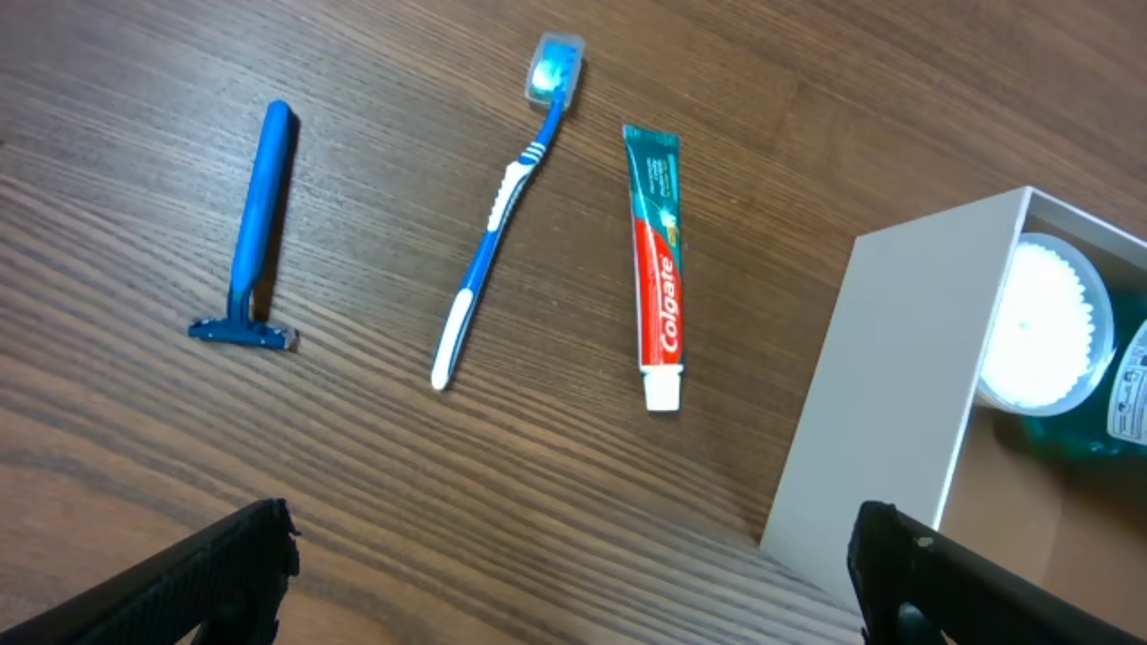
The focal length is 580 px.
From the image, the width of the teal-and-red toothpaste tube is estimated at 2.2 centimeters.
Checking the teal-and-red toothpaste tube against the box, the farther from the camera turns out to be the teal-and-red toothpaste tube.
The estimated length of the teal-and-red toothpaste tube is 14.2 centimeters.
Judging by eye, the blue razor located at (x=237, y=330) is 25.6 centimeters from the camera.
The estimated distance from the blue razor located at (x=237, y=330) to the box located at (x=898, y=445) is 29.1 centimeters.
